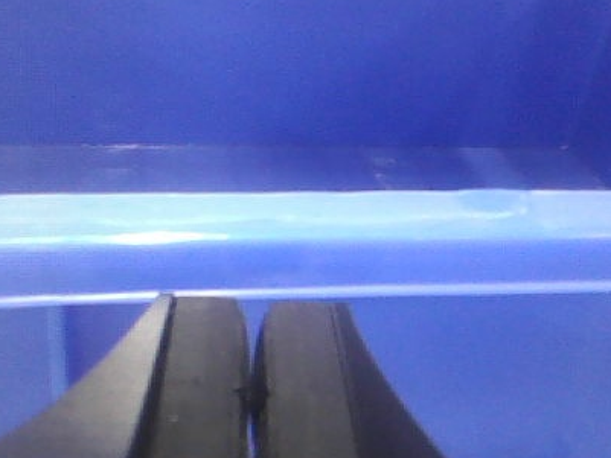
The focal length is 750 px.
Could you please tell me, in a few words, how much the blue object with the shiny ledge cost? Can't tell from the photo.
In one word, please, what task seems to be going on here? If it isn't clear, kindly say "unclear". Unclear
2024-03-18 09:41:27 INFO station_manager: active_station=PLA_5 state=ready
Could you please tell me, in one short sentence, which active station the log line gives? The active station is PLA_5.
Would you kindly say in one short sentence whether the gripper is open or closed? The gripper looks closed, or very nearly so.
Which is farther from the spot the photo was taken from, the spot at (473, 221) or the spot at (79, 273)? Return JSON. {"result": "spot at (473, 221)"}
